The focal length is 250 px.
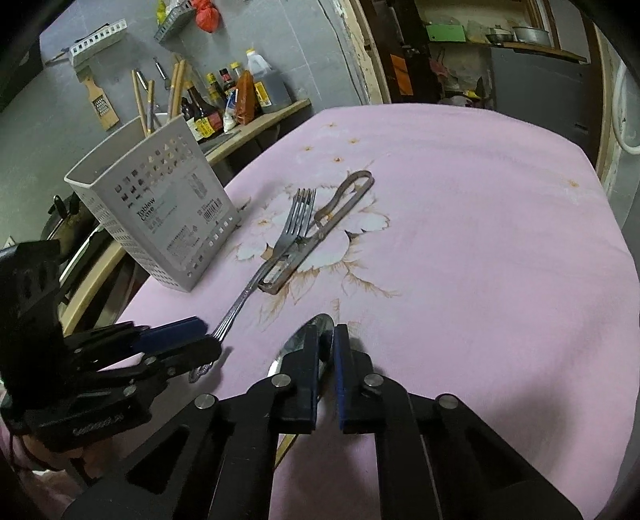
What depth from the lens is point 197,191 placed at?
202 mm

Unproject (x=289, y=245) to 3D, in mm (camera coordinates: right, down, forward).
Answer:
(-27, -21, 200)

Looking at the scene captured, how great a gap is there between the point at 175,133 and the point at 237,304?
0.529 feet

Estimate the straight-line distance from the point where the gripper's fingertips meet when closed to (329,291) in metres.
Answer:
0.036

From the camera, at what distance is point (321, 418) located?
107mm

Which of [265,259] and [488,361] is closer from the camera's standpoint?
[488,361]

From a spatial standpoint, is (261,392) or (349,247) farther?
(349,247)

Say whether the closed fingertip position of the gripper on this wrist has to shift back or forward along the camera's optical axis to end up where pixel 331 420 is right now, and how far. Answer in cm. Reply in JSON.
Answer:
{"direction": "back", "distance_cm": 2.4}

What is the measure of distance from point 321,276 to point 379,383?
9.9cm

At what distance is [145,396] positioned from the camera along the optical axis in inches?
3.37

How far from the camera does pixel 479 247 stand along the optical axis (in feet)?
0.450

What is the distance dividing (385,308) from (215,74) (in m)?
1.114

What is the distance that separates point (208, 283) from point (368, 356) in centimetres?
16.6

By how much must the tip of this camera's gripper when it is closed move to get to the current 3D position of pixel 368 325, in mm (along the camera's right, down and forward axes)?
(24, -6, 4)

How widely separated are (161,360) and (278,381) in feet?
0.274

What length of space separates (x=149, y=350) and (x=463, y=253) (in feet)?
0.730

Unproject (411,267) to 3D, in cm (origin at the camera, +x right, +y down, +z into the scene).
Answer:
(5.6, -0.2, 14.7)

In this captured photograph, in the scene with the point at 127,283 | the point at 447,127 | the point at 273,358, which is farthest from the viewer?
the point at 127,283

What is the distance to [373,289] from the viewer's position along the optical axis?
14.6cm

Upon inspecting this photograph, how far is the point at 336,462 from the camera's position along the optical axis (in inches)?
3.54

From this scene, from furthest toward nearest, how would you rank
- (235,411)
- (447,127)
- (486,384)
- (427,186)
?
1. (447,127)
2. (427,186)
3. (486,384)
4. (235,411)

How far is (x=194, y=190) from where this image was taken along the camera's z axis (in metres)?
0.199

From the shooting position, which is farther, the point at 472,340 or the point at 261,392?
the point at 472,340

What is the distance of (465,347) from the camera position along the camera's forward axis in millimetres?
105

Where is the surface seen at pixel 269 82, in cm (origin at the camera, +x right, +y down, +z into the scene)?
(-16.5, -58.6, 58.9)

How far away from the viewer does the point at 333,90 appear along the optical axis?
607 mm

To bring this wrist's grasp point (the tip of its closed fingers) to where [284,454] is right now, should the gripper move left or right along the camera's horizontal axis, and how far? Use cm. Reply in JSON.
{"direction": "left", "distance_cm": 2.0}
